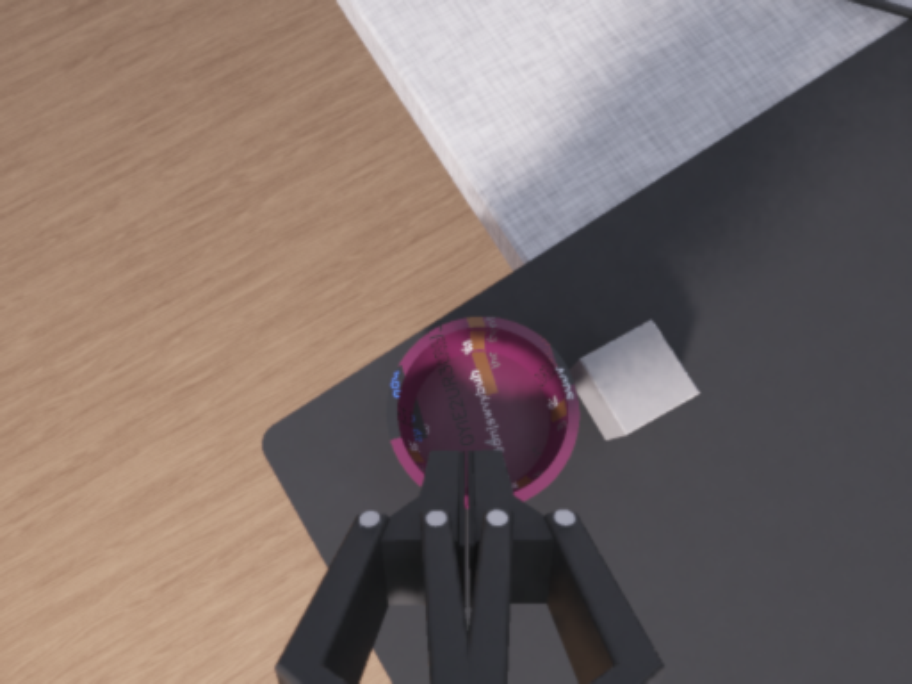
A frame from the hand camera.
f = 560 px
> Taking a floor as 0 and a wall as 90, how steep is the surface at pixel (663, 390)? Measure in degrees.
0°
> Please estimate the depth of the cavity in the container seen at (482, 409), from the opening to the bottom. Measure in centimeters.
3 centimeters
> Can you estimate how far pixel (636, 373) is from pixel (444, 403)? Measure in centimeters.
8 centimeters
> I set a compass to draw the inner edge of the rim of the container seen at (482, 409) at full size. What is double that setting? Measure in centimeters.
6 centimeters
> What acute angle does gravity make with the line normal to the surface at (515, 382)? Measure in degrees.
0°
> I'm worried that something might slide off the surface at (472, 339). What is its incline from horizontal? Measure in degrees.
87°
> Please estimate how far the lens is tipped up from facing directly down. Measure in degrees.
14°
